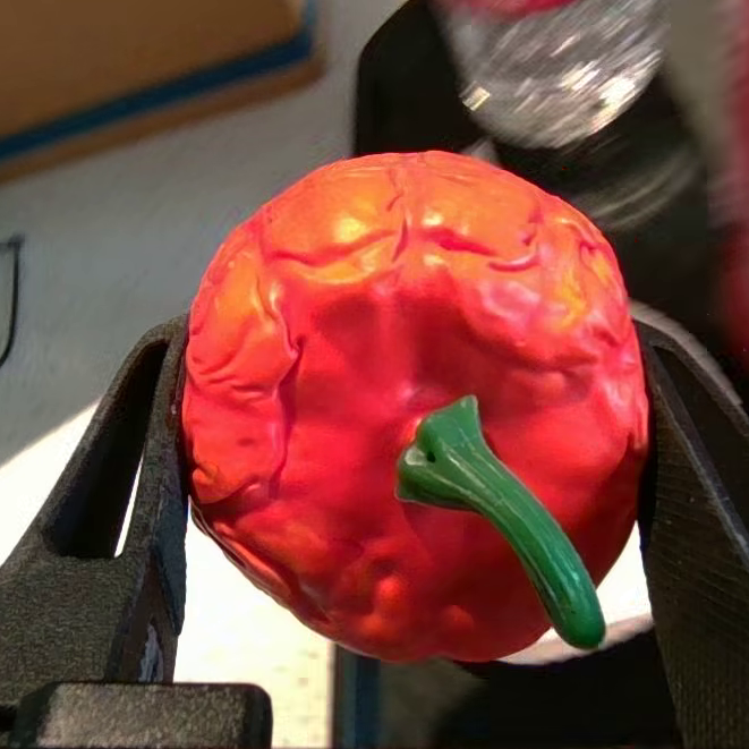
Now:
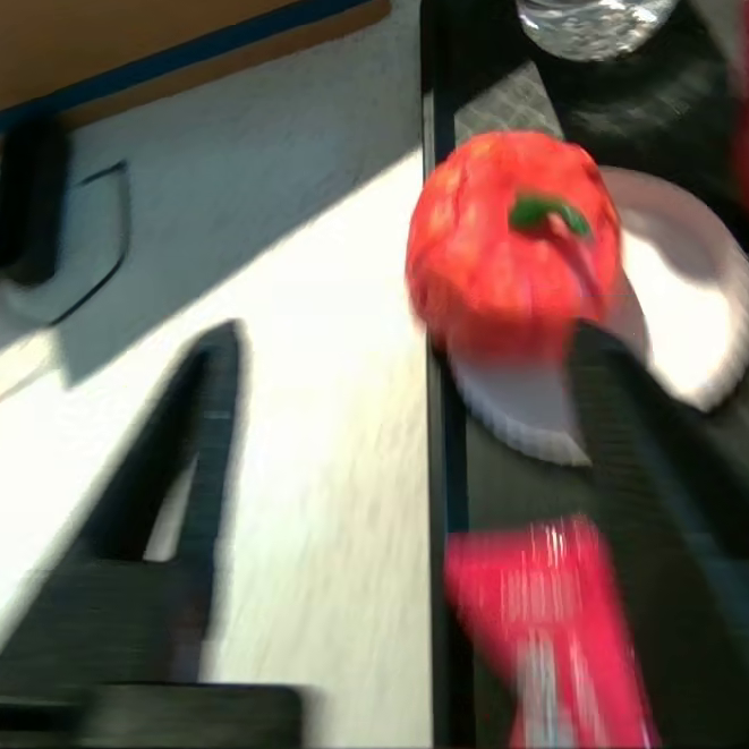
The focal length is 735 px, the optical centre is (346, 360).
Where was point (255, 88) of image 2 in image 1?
[171, 157]
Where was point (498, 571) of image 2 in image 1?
out of view
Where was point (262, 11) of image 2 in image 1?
[176, 72]
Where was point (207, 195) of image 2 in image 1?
[109, 280]
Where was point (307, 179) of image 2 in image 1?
hidden
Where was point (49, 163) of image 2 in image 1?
out of view
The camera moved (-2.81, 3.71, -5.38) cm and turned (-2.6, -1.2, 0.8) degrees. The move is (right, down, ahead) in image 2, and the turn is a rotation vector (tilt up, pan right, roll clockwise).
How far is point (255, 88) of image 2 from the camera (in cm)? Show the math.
In image 1: (171, 157)
Lens distortion: small
Without the rotation = (171, 157) rotated by (2.6, 1.2, -0.8) degrees = (182, 124)
Disparity in x = 182 - 255 = -73 px
Pixels from centre = 182 - 346 = -164 px
Depth = (focal length × move right - pixels from centre × move ahead) / disparity = (735 × (-2.81) - (-164) × (-5.38)) / (-73) = (-2065.35 - 882.32) / (-73) = -2947.67 / (-73) = 40.4 cm
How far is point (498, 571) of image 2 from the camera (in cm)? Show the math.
In image 1: out of view, so can't triangulate
Estimated depth ≈ 23.9 cm
